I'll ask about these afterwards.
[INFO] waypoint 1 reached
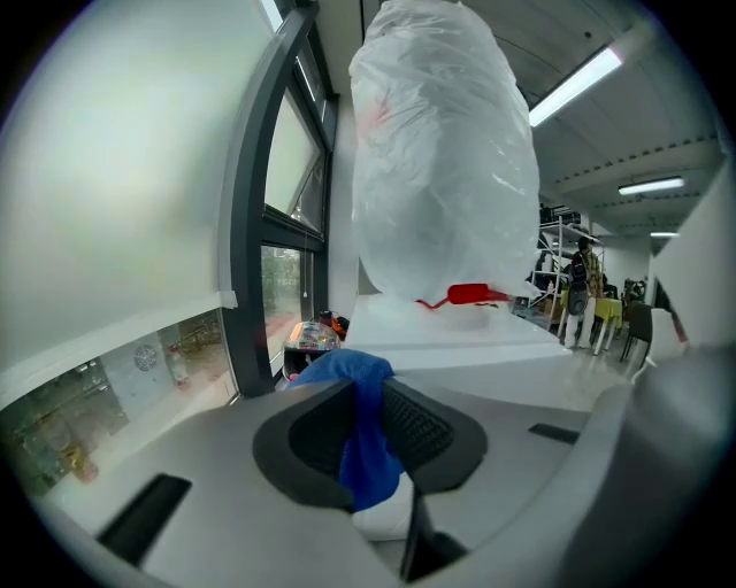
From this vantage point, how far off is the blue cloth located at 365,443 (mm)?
97
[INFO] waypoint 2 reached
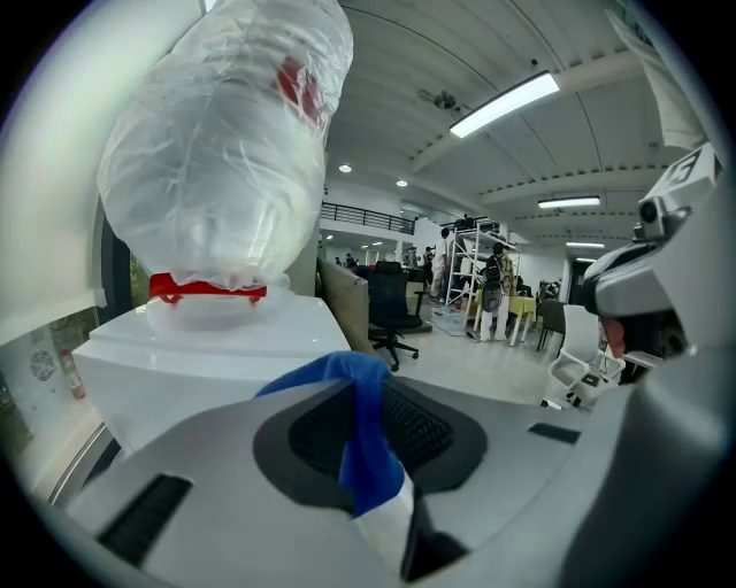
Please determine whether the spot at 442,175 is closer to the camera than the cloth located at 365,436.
No
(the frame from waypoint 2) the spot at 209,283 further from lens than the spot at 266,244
No
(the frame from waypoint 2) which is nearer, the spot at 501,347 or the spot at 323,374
spot at 323,374
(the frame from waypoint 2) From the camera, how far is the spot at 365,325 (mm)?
975
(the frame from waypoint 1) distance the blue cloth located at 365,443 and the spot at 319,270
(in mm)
1346
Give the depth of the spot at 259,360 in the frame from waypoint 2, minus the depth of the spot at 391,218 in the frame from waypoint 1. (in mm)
-35
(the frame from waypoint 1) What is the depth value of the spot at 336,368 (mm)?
113
